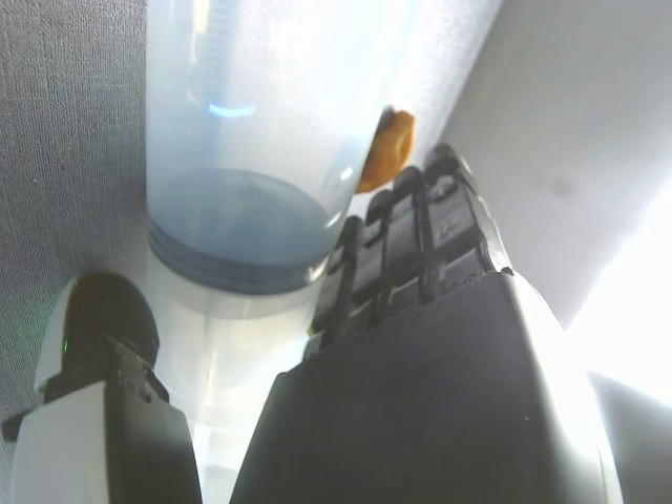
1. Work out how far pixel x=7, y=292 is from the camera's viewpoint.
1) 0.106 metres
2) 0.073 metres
1
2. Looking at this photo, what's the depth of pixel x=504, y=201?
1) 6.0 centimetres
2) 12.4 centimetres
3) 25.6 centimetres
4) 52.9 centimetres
4
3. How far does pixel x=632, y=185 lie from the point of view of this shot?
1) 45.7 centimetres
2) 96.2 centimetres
1
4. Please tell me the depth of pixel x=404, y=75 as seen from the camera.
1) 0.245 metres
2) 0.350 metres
1
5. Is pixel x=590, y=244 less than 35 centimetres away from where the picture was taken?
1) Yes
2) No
2
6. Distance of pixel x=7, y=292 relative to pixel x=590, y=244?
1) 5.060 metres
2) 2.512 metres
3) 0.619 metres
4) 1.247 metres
3
